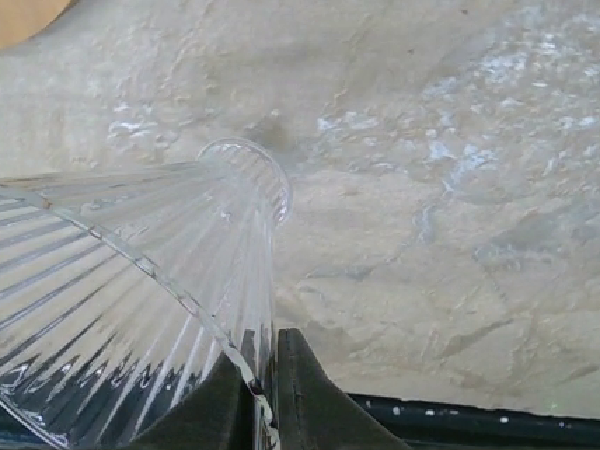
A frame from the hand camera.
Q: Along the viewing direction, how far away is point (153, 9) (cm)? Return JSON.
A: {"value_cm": 19.4}
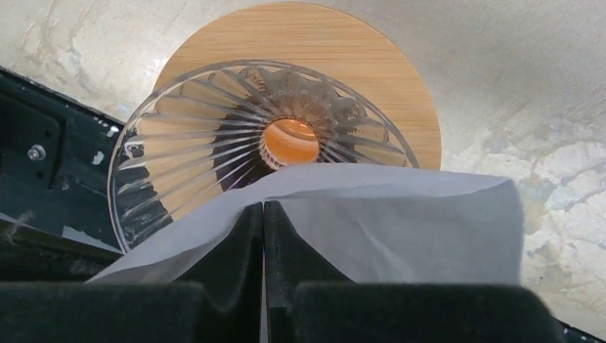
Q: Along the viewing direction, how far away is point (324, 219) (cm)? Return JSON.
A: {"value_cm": 14.9}
